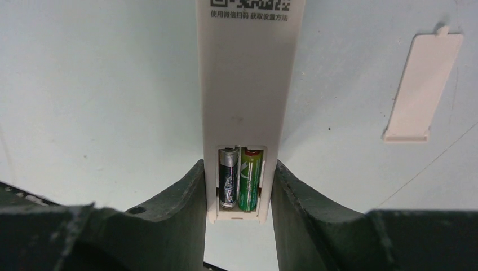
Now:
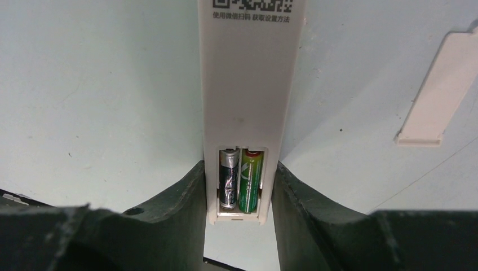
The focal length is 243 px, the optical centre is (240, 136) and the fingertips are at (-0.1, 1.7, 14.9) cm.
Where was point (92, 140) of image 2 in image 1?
[105, 143]
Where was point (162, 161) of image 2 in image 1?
[168, 160]
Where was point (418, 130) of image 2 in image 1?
[403, 127]
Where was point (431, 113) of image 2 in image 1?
[413, 110]
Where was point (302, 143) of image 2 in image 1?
[293, 142]
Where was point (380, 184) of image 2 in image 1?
[375, 184]
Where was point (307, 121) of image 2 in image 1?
[296, 120]
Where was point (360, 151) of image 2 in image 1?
[350, 149]
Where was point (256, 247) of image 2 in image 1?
[256, 248]
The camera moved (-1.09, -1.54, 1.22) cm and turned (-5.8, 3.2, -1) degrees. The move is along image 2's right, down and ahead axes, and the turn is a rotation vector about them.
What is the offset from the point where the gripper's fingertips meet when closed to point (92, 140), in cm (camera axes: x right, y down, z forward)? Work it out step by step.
In image 1: (105, 143)
Lens distortion: small
With the camera's turn undone = (105, 143) rotated by (5.8, -3.2, 1) degrees = (86, 116)
Parallax in y = 116 - 140 = -24 px
Pixels from centre = 116 - 136 = -20 px
Depth = (focal length * move down - pixels from centre * move ahead) / parallax = (243 * (-1.54) - (-20) * 1.22) / (-24) = (-374.22 - (-24.4)) / (-24) = -349.82 / (-24) = 14.6 cm
Right of the camera = (x - centre x) * depth / focal length = (92 - 240) * 14.6 / 243 = -8.9 cm
Down from the camera = (y - centre y) * depth / focal length = (140 - 136) * 14.6 / 243 = 0.2 cm
Offset = (right, down, depth) - fingertips = (-8.9, 0.2, 14.6) - (-0.1, 1.7, 14.9) = (-8.8, -1.5, -0.3) cm
Would the fingertips close on that exact spot? no
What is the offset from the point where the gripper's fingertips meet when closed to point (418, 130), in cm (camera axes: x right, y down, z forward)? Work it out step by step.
In image 1: (403, 127)
Lens distortion: small
With the camera's turn undone = (403, 127) rotated by (5.8, -3.2, 1) degrees = (386, 106)
Parallax in x = 386 - 418 = -32 px
Pixels from centre = 386 - 240 = 146 px
Depth = (focal length * move right - pixels from centre * move ahead) / parallax = (243 * (-1.09) - 146 * 1.22) / (-32) = (-264.87 - 178.12) / (-32) = -442.99 / (-32) = 13.8 cm
Right of the camera = (x - centre x) * depth / focal length = (418 - 240) * 13.8 / 243 = 10.1 cm
Down from the camera = (y - centre y) * depth / focal length = (130 - 136) * 13.8 / 243 = -0.3 cm
Offset = (right, down, depth) - fingertips = (10.1, -0.3, 13.8) - (-0.1, 1.7, 14.9) = (10.2, -2.0, -1.1) cm
Would the fingertips close on that exact spot? no
